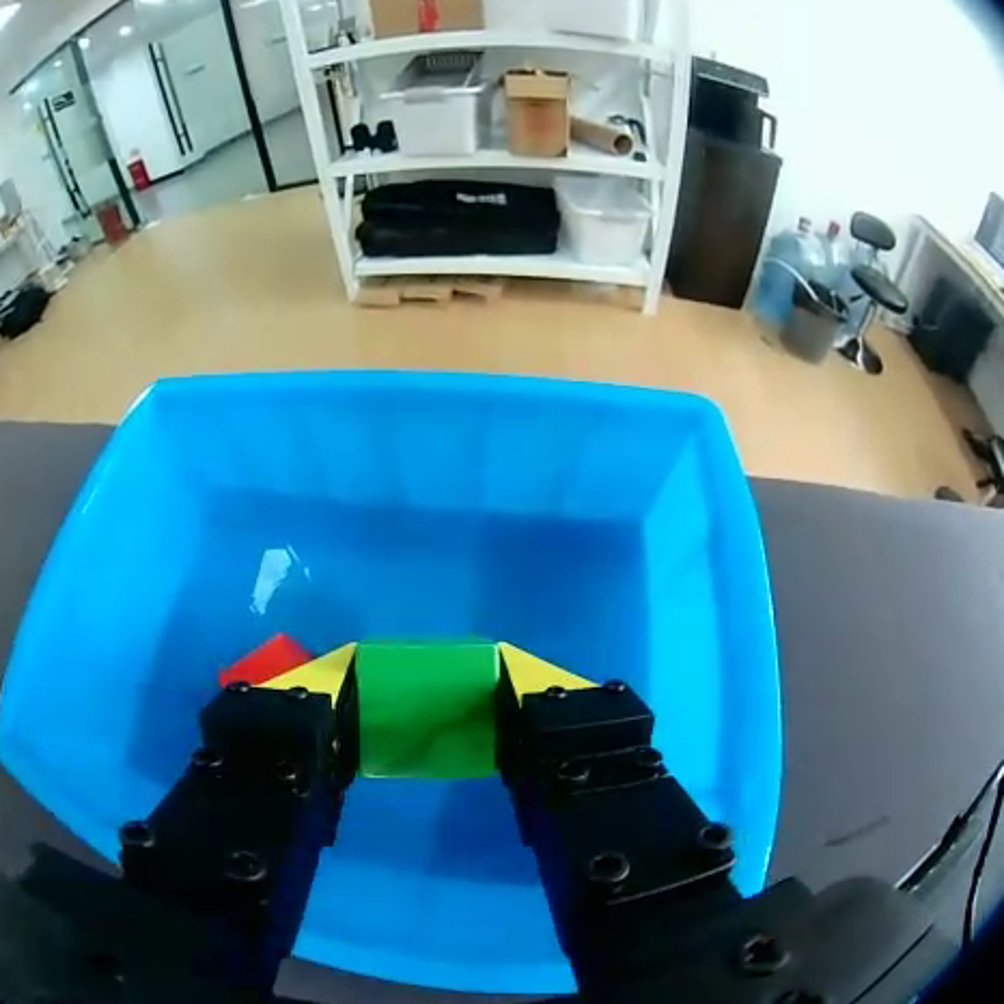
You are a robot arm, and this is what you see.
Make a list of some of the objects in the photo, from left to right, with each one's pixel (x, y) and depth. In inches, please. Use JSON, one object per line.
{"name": "red block", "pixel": [279, 656], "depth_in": 5.3}
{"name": "black bag", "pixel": [431, 216], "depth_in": 54.0}
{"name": "white metal shelf", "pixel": [556, 266], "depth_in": 55.0}
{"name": "white metal shelf", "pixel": [580, 160], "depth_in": 40.6}
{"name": "white plastic storage box", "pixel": [606, 220], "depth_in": 47.9}
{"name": "black cabinet", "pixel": [727, 190], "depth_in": 42.4}
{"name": "blue water jug", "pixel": [793, 253], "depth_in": 46.0}
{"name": "black trash can", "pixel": [817, 317], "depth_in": 45.2}

